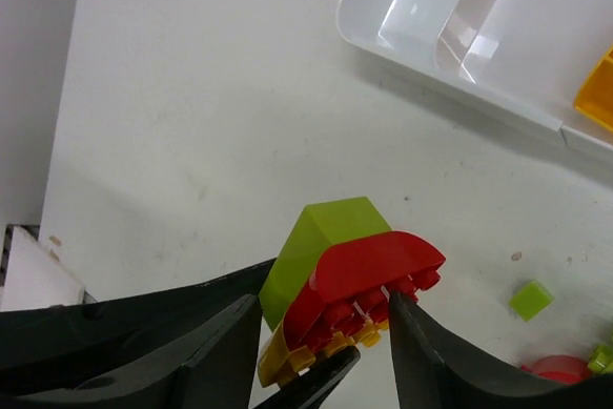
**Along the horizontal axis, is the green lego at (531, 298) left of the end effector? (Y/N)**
N

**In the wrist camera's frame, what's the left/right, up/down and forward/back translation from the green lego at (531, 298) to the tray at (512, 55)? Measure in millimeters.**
left: 4, up: 123, forward: 12

